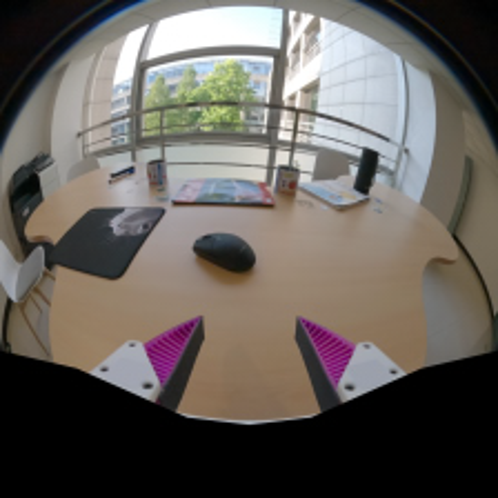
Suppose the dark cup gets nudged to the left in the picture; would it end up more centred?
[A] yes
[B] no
A
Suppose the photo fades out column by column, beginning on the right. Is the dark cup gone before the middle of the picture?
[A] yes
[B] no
A
